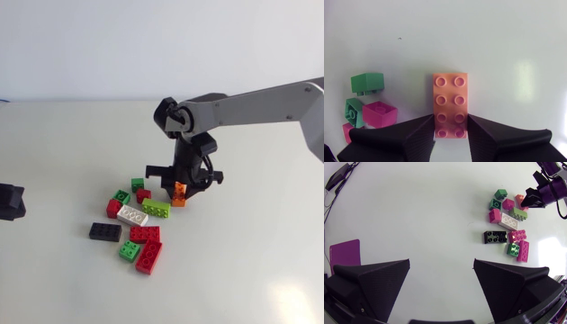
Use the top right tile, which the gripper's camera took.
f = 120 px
### Tell me if the large orange brick seen at (450, 100) would slide into a 2 cm opening without touching the sides.
Nope.

